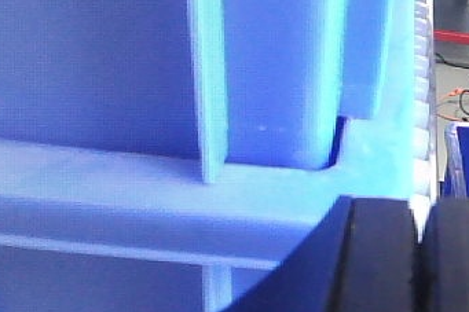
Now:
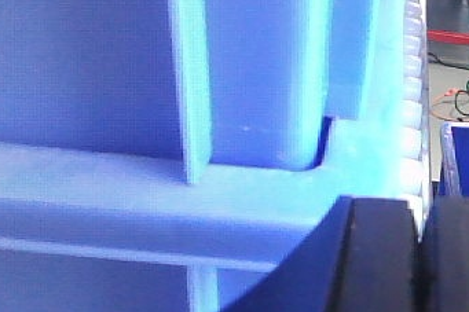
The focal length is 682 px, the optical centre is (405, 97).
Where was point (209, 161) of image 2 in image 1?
[225, 160]
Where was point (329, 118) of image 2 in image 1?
[343, 118]
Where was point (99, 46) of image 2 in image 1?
[117, 45]
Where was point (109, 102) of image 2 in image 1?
[126, 101]
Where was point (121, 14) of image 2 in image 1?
[139, 14]
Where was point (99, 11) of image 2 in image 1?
[117, 11]
